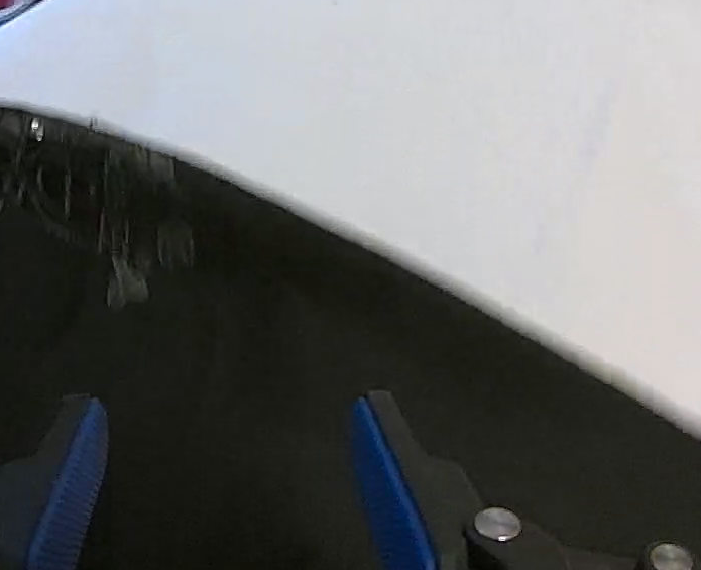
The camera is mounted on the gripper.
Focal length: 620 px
<question>I want to know how far pixel (266, 114) is from the camera.</question>
<answer>About 29.2 centimetres.</answer>
<question>Are the camera and pixel (116, 143) separated by more than 10 centimetres? (Y/N)</question>
<answer>Y</answer>
<question>please estimate depth for pixel (662, 147)</question>
<answer>Somewhere near 35.0 centimetres.</answer>
<question>Need depth of pixel (479, 451) from the camera.</question>
<answer>The camera is 22.4 centimetres from pixel (479, 451).</answer>
<question>Say the depth of pixel (670, 287).</question>
<answer>The camera is 29.3 centimetres from pixel (670, 287).</answer>
